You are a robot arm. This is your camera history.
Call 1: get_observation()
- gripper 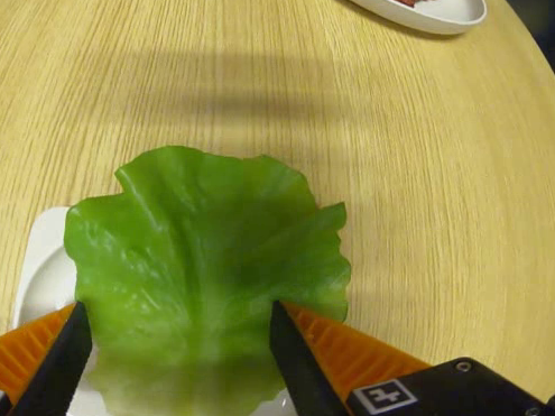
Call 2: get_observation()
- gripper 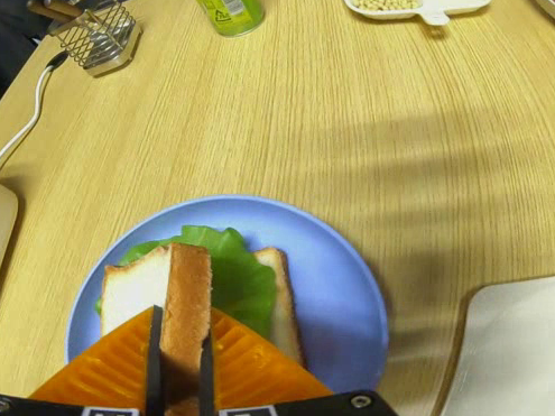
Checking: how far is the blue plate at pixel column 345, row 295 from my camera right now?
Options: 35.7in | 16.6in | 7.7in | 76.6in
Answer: 7.7in
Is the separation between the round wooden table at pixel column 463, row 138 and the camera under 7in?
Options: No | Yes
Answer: No
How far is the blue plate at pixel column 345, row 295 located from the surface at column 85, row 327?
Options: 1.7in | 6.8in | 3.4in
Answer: 6.8in
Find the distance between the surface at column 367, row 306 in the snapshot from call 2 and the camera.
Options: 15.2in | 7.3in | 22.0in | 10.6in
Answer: 7.3in
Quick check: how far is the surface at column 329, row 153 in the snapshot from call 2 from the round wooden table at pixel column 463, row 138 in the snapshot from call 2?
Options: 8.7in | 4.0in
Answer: 4.0in
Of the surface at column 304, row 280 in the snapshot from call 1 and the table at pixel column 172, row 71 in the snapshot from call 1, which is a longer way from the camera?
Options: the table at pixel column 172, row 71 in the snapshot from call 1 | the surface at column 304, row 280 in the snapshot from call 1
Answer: the table at pixel column 172, row 71 in the snapshot from call 1
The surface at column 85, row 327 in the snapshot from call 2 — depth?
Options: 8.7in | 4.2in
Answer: 8.7in
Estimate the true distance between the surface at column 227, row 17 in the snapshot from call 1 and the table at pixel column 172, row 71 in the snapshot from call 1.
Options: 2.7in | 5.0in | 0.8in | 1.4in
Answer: 2.7in
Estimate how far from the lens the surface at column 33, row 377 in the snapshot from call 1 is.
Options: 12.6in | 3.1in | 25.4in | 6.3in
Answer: 3.1in
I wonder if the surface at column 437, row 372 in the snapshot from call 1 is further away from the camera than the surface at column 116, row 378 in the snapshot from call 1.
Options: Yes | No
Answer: No
